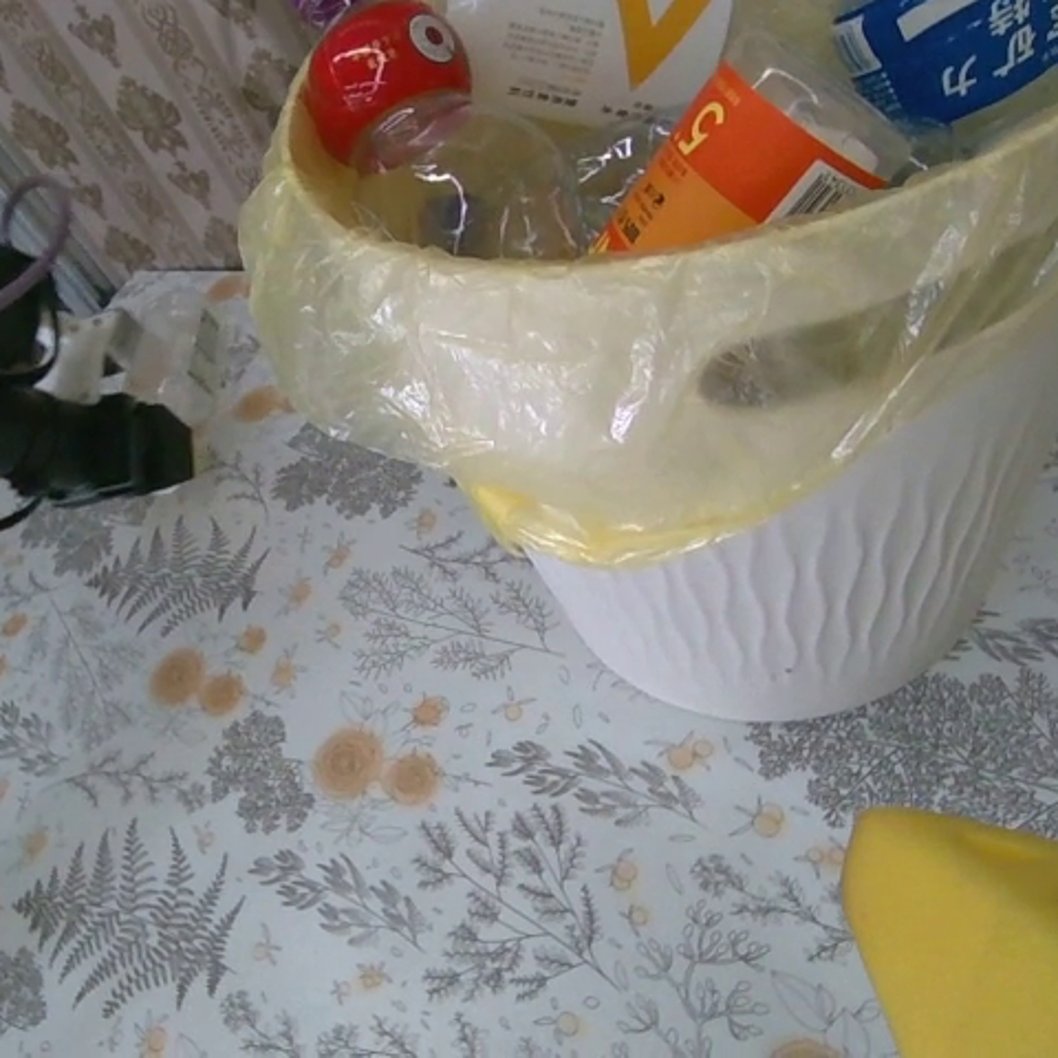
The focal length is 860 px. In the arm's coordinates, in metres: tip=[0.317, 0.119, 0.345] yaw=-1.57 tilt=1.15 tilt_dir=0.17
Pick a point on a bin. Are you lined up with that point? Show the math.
Bin: at (843, 596)
Spot straight below the gripper: below the picture
Offset right in the picture ≈ 0.086 m
Offset up in the picture ≈ 0.137 m
Picture right, in the arm's axes = (cos(yaw), sin(yaw)) = (cos(-1.57), sin(-1.57)) = (0.001, -1.000)
Picture up, in the arm's axes = (-sin(yaw), cos(yaw)) = (1.000, 0.001)
Move = offset right * picture right + offset up * picture up = 0.086 * (0.001, -1.000) + 0.137 * (1.000, 0.001) = (0.137, -0.086) m
Target = tip + move = (0.317, 0.119) + (0.137, -0.086) = (0.454, 0.033) m
Length of the move = sqrt(0.137^2 + (-0.086)^2) = 0.162 m
Lined up (within 0.02 m)? 0.162 >= 0.02, so no
